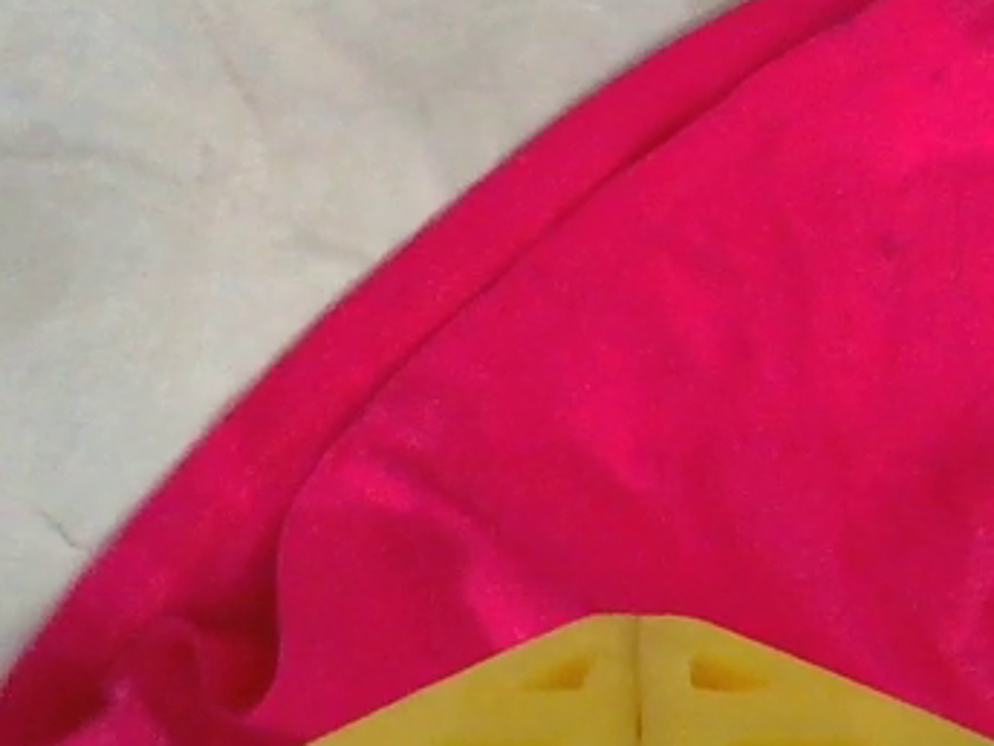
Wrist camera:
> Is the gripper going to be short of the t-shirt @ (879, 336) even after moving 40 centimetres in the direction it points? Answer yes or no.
No
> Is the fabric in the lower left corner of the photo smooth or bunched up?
Bunched up
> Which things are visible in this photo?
A bright pink piece of fabric, a pale whitish surface and the yellow jaws of a gripper are visible.
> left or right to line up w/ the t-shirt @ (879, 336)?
Right
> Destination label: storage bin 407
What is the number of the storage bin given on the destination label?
407
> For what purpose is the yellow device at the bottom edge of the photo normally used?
Gripping and picking up objects
